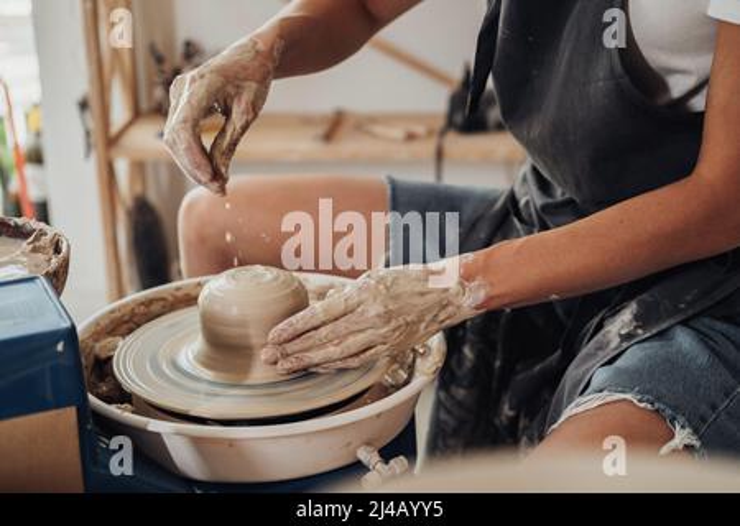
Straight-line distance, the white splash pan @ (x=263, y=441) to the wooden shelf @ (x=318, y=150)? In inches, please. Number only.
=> 58.7
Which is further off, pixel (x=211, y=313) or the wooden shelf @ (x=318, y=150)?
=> wooden shelf @ (x=318, y=150)
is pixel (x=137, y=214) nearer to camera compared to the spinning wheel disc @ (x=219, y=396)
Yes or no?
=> No.
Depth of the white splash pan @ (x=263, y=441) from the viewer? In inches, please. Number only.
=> 57.7
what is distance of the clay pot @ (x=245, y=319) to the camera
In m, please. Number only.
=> 1.572
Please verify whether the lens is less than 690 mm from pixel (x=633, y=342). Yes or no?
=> No.
